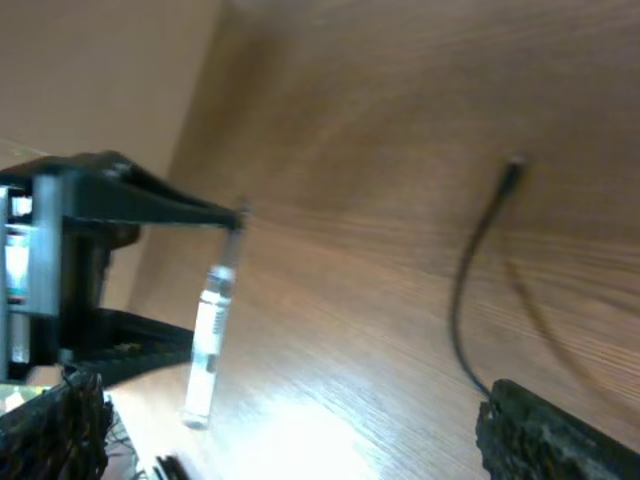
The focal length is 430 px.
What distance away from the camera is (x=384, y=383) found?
32.7 cm

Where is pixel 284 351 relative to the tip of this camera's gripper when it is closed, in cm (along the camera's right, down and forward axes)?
(-3.0, 7.5, 33.1)

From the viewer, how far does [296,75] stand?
0.545 metres

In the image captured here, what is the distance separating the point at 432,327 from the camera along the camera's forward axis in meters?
0.308

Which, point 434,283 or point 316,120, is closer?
point 434,283

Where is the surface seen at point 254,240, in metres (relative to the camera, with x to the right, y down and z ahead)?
(-0.080, 0.001, 0.520)

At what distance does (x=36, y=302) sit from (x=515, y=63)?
33.1 cm

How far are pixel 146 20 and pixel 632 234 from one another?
2.617 feet

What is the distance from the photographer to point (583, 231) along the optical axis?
0.822 feet

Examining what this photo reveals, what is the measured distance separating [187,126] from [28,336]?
27.14 inches

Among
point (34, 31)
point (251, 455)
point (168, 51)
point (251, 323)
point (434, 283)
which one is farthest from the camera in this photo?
point (168, 51)

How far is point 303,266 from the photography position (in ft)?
1.435

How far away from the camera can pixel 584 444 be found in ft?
0.218

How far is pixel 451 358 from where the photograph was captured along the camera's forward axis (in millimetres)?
292

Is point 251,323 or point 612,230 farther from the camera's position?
point 251,323

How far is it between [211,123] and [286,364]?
46.6 centimetres

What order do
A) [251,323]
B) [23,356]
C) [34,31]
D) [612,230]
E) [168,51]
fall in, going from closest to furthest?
[23,356] → [612,230] → [251,323] → [34,31] → [168,51]

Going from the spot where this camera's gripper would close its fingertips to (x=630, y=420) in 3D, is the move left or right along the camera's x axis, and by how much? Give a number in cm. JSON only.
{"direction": "right", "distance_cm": 15.4}

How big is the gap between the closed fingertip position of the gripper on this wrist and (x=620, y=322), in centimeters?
20.6

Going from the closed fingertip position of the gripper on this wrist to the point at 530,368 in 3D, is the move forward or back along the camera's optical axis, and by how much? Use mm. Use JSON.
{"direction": "forward", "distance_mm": 159}

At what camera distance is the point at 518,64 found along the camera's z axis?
31.0 centimetres

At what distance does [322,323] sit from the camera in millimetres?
395

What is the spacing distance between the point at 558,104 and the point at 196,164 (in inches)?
22.55

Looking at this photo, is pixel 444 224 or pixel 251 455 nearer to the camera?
pixel 444 224

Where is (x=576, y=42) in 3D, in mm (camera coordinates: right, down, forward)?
(164, -126, 282)

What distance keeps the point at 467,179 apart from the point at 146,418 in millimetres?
577

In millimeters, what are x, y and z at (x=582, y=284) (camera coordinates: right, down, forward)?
(144, 25, 244)
